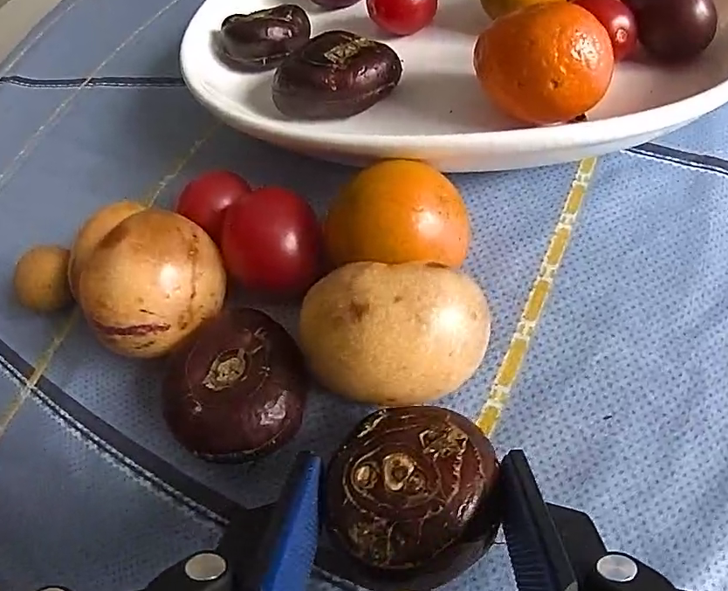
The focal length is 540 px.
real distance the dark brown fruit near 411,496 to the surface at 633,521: 6 cm
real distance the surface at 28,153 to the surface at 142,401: 22 cm
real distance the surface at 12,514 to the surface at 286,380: 12 cm
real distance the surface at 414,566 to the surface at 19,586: 14 cm
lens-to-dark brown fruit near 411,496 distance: 10 cm
